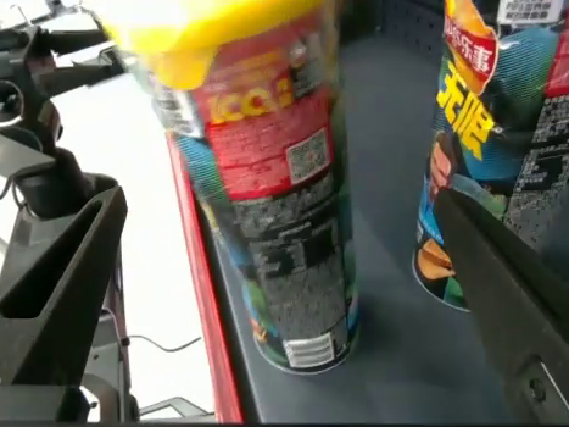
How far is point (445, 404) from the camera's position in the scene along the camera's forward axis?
0.225 metres

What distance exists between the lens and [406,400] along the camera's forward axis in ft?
0.750

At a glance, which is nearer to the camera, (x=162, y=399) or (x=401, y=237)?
(x=401, y=237)

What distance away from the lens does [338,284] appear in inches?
7.32

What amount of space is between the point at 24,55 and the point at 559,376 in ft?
1.522

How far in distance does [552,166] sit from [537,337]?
11.2 cm

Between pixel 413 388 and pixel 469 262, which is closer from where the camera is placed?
pixel 469 262

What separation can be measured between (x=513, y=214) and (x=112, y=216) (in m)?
0.169

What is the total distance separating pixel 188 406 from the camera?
107.0cm

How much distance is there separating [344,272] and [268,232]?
56mm

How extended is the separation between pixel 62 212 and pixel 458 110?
0.495m

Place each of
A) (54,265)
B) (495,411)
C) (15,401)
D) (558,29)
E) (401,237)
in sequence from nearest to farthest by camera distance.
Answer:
(15,401) → (54,265) → (558,29) → (495,411) → (401,237)

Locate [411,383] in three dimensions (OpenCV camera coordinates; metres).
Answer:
(0.071, 0.097, 0.234)

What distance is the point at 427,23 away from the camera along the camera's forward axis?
1.467 ft

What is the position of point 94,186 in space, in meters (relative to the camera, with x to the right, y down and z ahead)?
(-0.272, -0.039, 0.545)

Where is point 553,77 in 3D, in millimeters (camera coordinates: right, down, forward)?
(88, -45, 140)

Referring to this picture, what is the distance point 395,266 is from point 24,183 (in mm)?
444

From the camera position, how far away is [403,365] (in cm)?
24.1

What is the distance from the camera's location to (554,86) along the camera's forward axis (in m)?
0.142

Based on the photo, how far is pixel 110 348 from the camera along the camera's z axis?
0.419 metres

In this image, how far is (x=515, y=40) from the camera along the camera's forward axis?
0.136 m

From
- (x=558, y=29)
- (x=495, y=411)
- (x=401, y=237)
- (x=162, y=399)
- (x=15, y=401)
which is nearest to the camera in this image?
(x=15, y=401)

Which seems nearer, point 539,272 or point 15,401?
point 15,401
